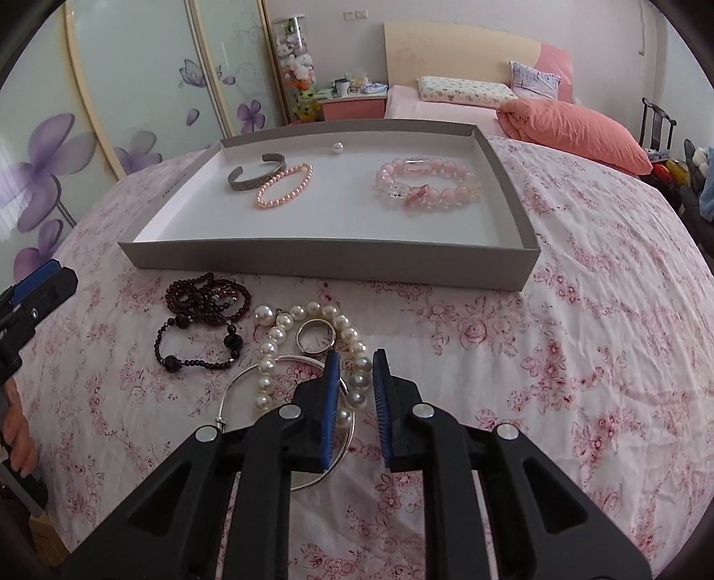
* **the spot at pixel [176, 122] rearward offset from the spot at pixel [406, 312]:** 77.8 centimeters
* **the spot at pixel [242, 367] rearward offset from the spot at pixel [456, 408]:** 2.4 centimeters
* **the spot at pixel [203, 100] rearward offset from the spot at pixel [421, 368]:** 92.2 centimeters
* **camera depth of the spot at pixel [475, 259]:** 13.0 centimeters
